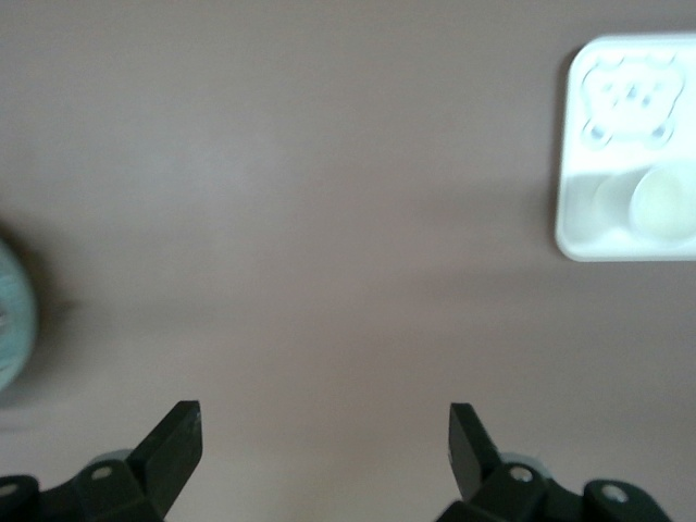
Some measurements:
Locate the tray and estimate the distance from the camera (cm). (568, 163), 44.3 centimetres
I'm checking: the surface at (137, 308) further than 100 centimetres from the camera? No
